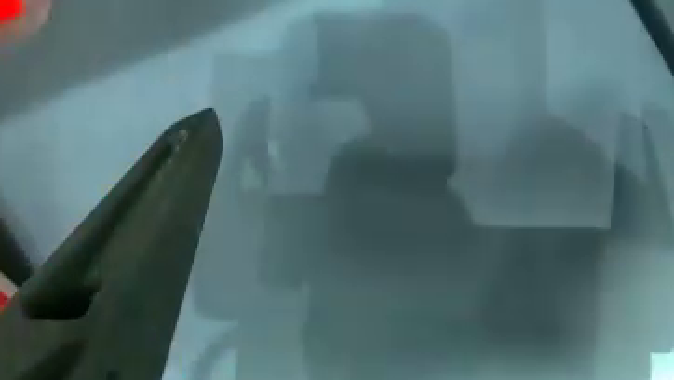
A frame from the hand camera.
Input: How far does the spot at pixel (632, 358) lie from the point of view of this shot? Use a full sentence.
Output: Along the camera's viewing axis, the spot at pixel (632, 358) is 146 millimeters out.
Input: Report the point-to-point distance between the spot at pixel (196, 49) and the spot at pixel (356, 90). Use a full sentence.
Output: Measured in 3D, the distance from the spot at pixel (196, 49) to the spot at pixel (356, 90) is 50 millimeters.
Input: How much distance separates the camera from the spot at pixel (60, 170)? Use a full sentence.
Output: The camera depth at the spot at pixel (60, 170) is 185 millimeters.
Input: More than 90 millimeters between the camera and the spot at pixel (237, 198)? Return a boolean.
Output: True
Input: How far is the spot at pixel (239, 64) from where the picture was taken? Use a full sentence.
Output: The spot at pixel (239, 64) sits 182 millimeters from the camera.
